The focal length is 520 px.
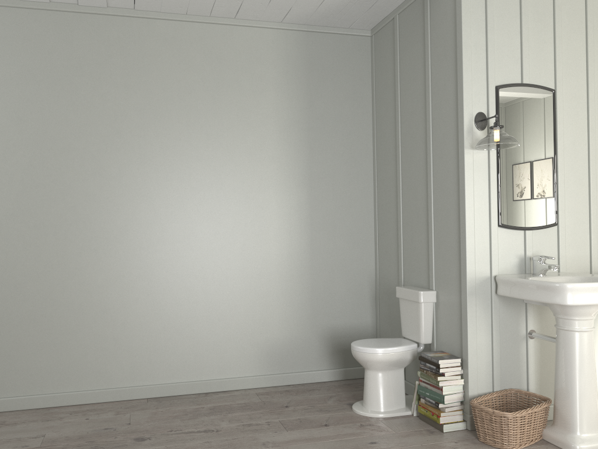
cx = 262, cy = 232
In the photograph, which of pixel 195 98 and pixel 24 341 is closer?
pixel 24 341

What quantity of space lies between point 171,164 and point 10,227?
3.85 feet

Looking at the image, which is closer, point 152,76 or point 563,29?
point 563,29

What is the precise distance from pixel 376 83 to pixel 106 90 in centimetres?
206

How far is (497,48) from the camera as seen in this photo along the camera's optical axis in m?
3.07

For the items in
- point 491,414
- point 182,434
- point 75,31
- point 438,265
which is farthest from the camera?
point 75,31

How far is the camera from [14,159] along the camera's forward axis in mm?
3505

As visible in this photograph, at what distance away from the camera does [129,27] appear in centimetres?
369

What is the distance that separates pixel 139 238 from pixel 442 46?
7.85 ft

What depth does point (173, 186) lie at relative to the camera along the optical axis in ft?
12.3

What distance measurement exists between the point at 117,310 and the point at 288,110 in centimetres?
196

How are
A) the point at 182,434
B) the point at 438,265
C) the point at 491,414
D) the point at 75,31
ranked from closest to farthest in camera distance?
the point at 491,414, the point at 182,434, the point at 438,265, the point at 75,31

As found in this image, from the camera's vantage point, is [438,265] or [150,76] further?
[150,76]

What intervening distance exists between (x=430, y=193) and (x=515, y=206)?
0.51 meters

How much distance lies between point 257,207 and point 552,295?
6.73ft

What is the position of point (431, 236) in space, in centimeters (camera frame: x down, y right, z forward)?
(3, 110, 336)

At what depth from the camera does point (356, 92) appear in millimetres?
4121

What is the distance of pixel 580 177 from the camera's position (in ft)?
10.6

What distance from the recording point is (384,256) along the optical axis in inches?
158

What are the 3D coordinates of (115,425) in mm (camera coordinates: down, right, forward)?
(1191, -908, 3183)

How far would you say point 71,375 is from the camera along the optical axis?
3.59 metres

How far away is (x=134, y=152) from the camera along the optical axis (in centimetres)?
370

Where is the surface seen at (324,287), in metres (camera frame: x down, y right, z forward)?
(0.43, 0.49, 4.05)
